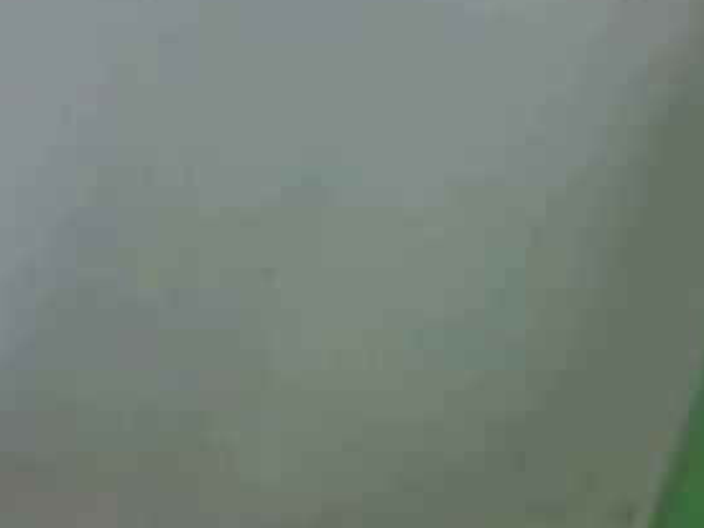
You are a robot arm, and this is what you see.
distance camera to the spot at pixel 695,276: 119mm.
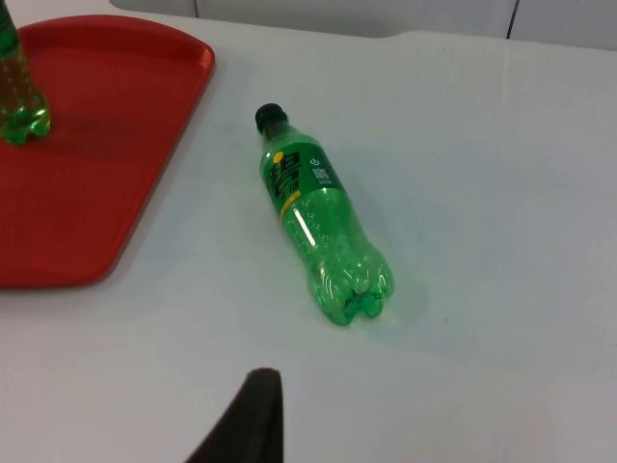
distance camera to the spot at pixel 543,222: 524mm.
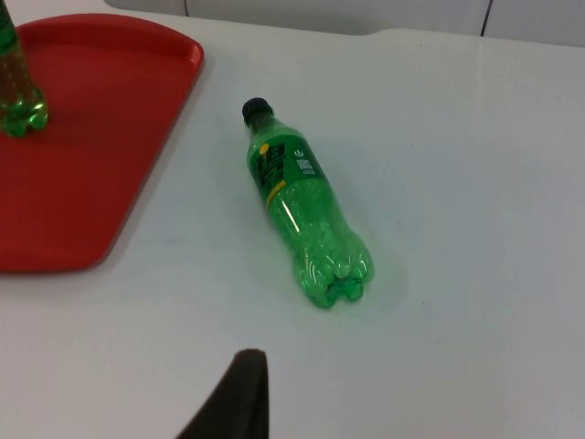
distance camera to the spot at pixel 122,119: 611mm.
